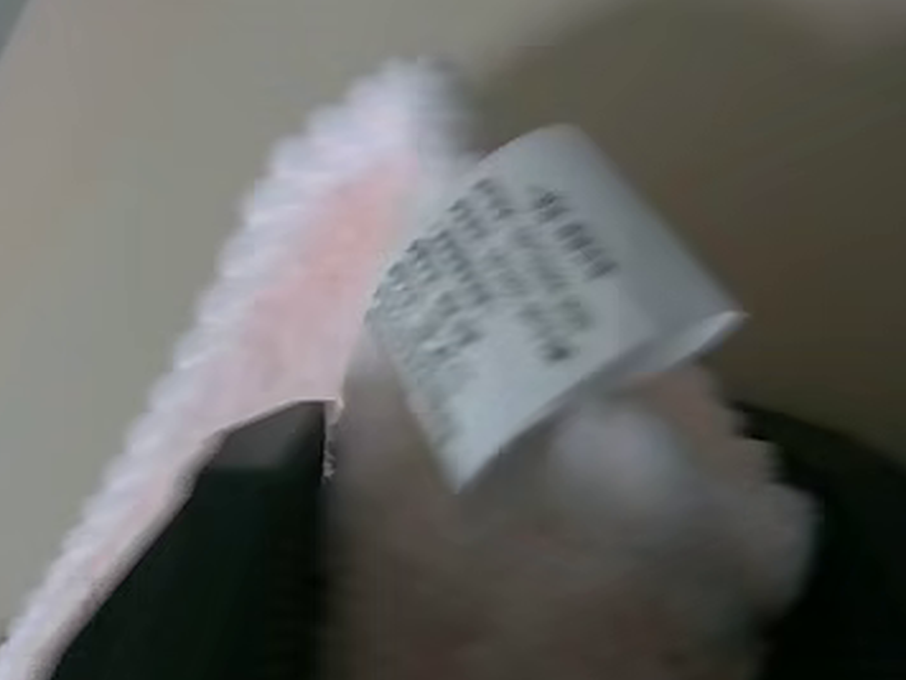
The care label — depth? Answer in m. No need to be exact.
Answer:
0.07 m
